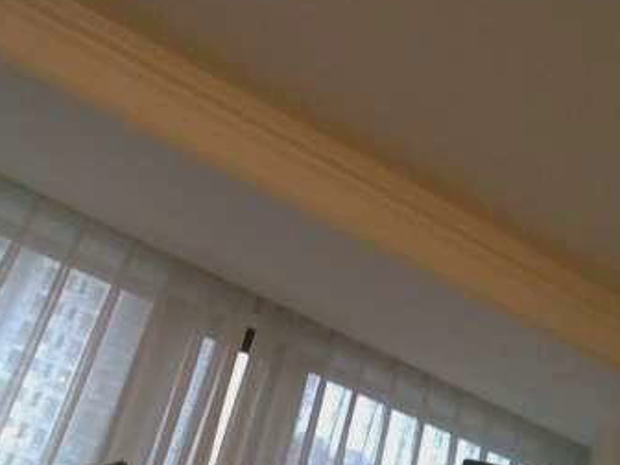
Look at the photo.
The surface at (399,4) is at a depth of 167.3 cm.
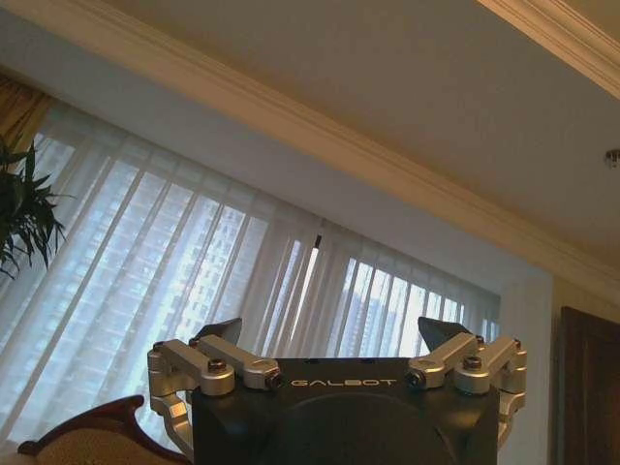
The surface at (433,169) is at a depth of 215.1 cm.
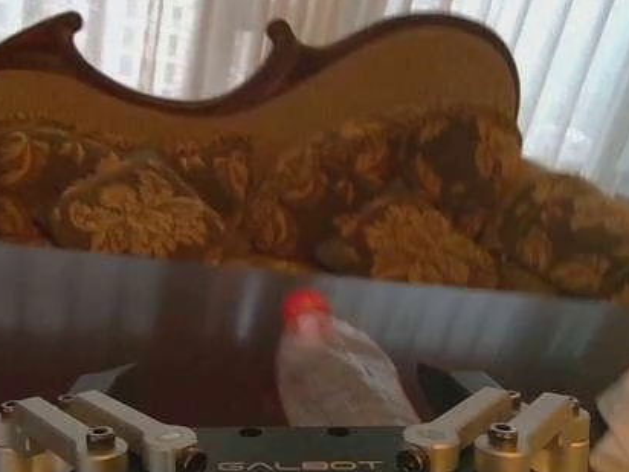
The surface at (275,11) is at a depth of 219.8 cm.
